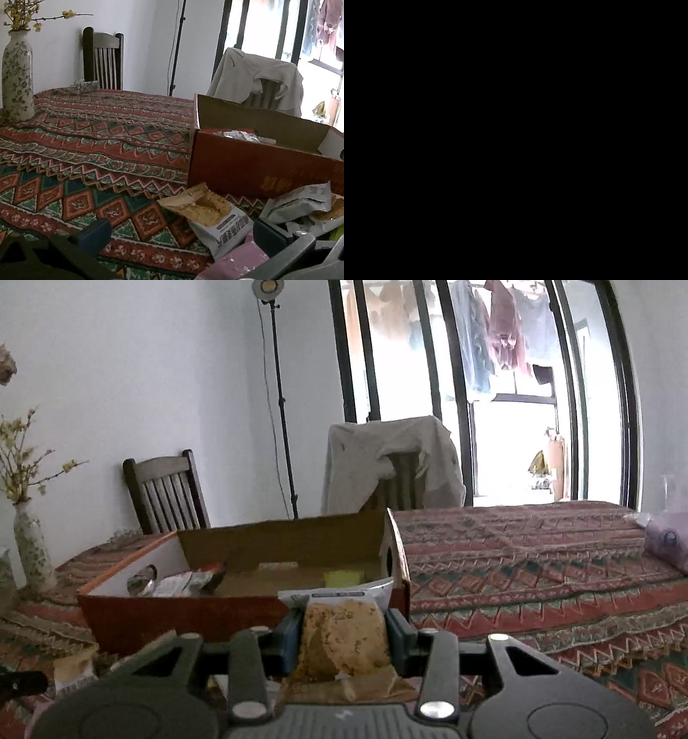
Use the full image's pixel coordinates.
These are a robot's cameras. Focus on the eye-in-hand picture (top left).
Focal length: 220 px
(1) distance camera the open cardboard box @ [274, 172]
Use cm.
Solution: 23.4 centimetres or so.
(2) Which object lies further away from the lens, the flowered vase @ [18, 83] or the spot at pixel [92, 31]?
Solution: It's the spot at pixel [92, 31].
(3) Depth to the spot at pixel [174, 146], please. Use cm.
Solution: It's roughly 36.3 centimetres from the lens.
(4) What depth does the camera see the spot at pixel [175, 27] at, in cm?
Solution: I'd say 158.5 centimetres.
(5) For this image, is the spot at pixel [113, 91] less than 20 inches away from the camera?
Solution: no
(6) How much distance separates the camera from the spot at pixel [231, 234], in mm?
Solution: The camera is 173 millimetres from the spot at pixel [231, 234].
